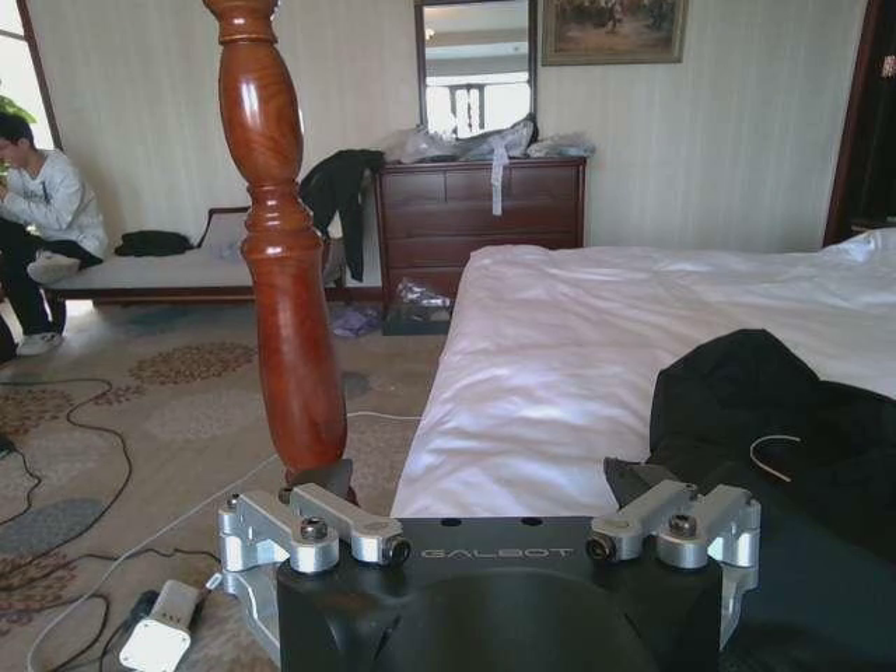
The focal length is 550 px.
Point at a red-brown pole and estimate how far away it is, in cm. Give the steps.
Pixel: (259, 104)
Opposite edges: (246, 240), (314, 230)
Size in the image = √((314 - 246)² + (240 - 230)²) = 69 px
Actual size ≈ 7.2 cm
Distance from the camera = focal length × actual size / size in the image = 550 × 7.2 / 69 = 57.4 cm
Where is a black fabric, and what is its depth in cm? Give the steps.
Pixel: (137, 244)
Opposite edges: (122, 242), (189, 242)
Size in the image = 189 - 122 = 67 px
Actual size ≈ 41.0 cm
Distance from the camera = focal length × actual size / size in the image = 550 × 41.0 / 67 = 336.6 cm
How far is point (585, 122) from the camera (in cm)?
335.5
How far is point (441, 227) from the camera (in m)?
3.132
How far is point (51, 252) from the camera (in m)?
2.942
